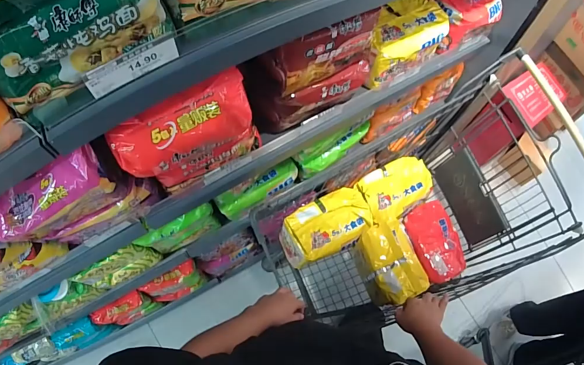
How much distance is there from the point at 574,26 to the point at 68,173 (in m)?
1.864

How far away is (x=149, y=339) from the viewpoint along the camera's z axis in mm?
1392

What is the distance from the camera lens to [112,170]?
452mm

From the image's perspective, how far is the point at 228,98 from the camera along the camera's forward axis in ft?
1.425

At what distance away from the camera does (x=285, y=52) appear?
49.9 cm

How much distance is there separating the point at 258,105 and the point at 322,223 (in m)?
0.403

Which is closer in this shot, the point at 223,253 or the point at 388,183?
the point at 388,183

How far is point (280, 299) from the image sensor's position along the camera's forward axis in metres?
0.721

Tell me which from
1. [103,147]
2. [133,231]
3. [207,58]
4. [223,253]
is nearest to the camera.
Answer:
[207,58]

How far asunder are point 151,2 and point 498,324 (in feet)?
6.171

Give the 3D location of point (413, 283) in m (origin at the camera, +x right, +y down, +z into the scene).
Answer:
(0.321, 0.273, 0.895)

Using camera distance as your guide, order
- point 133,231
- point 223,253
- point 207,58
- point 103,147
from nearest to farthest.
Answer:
point 207,58, point 103,147, point 133,231, point 223,253

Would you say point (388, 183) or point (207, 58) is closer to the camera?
point (207, 58)

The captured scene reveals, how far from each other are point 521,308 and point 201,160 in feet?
5.455

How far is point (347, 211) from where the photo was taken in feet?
3.266

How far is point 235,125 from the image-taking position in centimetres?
47.3

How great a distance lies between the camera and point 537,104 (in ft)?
4.258

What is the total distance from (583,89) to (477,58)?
1.006 meters

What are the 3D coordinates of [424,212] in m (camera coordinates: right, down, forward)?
(0.394, 0.093, 1.027)

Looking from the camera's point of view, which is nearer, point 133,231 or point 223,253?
point 133,231

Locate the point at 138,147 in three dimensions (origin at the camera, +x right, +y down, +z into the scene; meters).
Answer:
(-0.185, -0.040, 0.405)

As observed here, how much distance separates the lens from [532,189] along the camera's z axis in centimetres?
79.3

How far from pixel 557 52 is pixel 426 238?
130.2 cm
